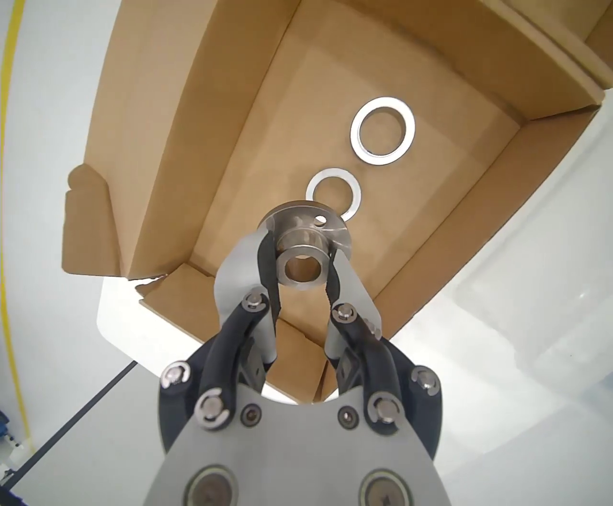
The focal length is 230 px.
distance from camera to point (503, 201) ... 6 inches.
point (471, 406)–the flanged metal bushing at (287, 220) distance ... 13 inches.
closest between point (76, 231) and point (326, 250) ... Point (326, 250).
